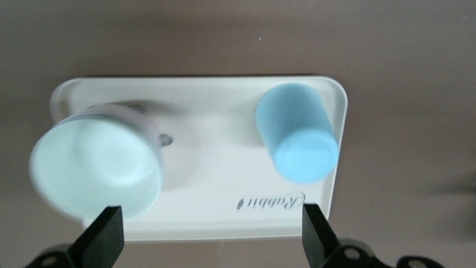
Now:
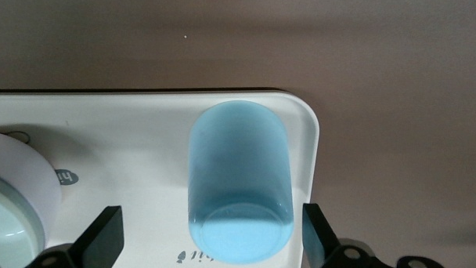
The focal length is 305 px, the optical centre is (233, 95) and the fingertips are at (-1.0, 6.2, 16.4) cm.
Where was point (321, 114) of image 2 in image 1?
[348, 92]
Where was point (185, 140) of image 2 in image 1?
[253, 112]
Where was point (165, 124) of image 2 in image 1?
[240, 100]
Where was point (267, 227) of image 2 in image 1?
[323, 154]
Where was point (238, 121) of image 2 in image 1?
[294, 94]
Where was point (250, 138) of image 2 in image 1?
[305, 103]
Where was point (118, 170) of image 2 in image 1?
[202, 134]
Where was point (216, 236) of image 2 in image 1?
[291, 161]
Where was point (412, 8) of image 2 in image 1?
[414, 13]
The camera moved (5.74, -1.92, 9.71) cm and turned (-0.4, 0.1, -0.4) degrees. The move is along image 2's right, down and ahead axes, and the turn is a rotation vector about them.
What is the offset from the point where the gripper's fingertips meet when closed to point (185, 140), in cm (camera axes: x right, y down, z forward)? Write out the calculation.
Match in image 1: (253, 112)
Lens distortion: small
Without the rotation = (253, 112) rotated by (0.4, -0.1, 0.4) degrees = (252, 110)
Shift in x = 252 - 185 = 67 px
Pixels from centre = 252 - 233 = 19 px
Depth = (focal length * move right - pixels from centre * move ahead) / shift = (305 * 5.74 - 19 * 9.71) / 67 = (1750.7 - 184.49) / 67 = 1566.21 / 67 = 23.4 cm
Right of the camera = (x - centre x) * depth / focal length = (185 - 233) * 23.4 / 305 = -3.7 cm
Down from the camera = (y - centre y) * depth / focal length = (140 - 95) * 23.4 / 305 = 3.5 cm
Offset = (right, down, depth) - fingertips = (-3.7, 3.5, 23.4) - (-1.0, 6.2, 16.4) = (-2.7, -2.7, 7.0) cm
If I closed now, would that point be between the fingertips? no
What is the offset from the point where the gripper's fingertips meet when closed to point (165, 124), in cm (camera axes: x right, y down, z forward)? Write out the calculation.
Match in image 1: (240, 100)
Lens distortion: small
Without the rotation = (240, 100) rotated by (0.4, -0.1, 0.4) degrees = (239, 98)
Shift in x = 239 - 165 = 74 px
Pixels from centre = 239 - 233 = 6 px
Depth = (focal length * move right - pixels from centre * move ahead) / shift = (305 * 5.74 - 6 * 9.71) / 74 = (1750.7 - 58.26) / 74 = 1692.44 / 74 = 22.9 cm
Right of the camera = (x - centre x) * depth / focal length = (165 - 233) * 22.9 / 305 = -5.1 cm
Down from the camera = (y - centre y) * depth / focal length = (124 - 95) * 22.9 / 305 = 2.2 cm
Offset = (right, down, depth) - fingertips = (-5.1, 2.2, 22.9) - (-1.0, 6.2, 16.4) = (-4.1, -4.0, 6.5) cm
If I closed now, would that point be between the fingertips? no
